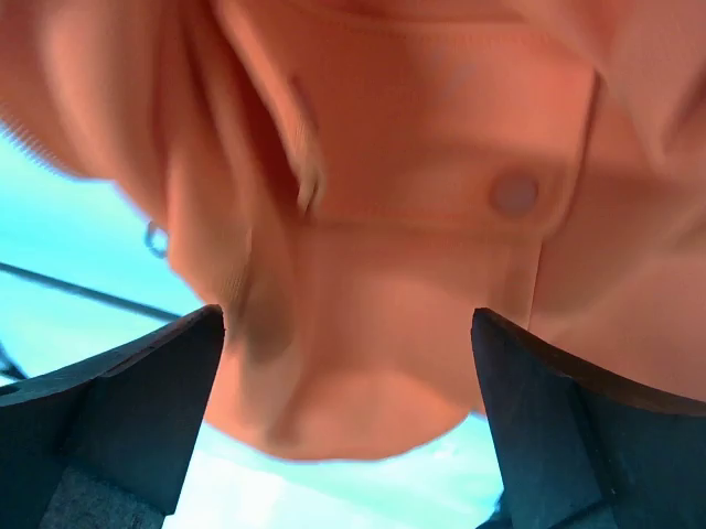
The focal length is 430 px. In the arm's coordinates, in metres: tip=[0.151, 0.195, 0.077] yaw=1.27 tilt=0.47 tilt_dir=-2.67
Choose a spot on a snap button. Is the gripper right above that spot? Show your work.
Snap button: at (515, 195)
Where the gripper would land: (390, 248)
Offset right in the image ≈ 0.047 m
Offset up in the image ≈ 0.029 m
Image right, in the arm's axes = (cos(yaw), sin(yaw)) = (cos(1.27), sin(1.27)) = (0.296, 0.955)
Image up, in the arm's axes = (-sin(yaw), cos(yaw)) = (-0.955, 0.296)
Move = offset right × image right + offset up × image up = 0.047 × (0.296, 0.955) + 0.029 × (-0.955, 0.296) = (-0.014, 0.053) m
New position = tip + move = (0.151, 0.195) + (-0.014, 0.053) = (0.137, 0.248) m
Length of the move = √((-0.014)² + 0.053²) = 0.055 m
Lined up (within 0.02 m)? 0.055 ≥ 0.02, so no
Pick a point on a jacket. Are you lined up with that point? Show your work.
Jacket: at (386, 277)
Where the gripper would land: (390, 248)
Offset right in the image ≈ -0.001 m
Offset up in the image ≈ -0.014 m
Image right, in the arm's axes = (cos(yaw), sin(yaw)) = (cos(1.27), sin(1.27)) = (0.296, 0.955)
Image up, in the arm's axes = (-sin(yaw), cos(yaw)) = (-0.955, 0.296)
Move = offset right × image right + offset up × image up = -0.001 × (0.296, 0.955) + (-0.014) × (-0.955, 0.296) = (0.013, -0.005) m
New position = tip + move = (0.151, 0.195) + (0.013, -0.005) = (0.164, 0.190) m
Length of the move = √(0.013² + (-0.005)²) = 0.014 m
Lined up (within 0.02 m)? 0.014 < 0.02, so yes
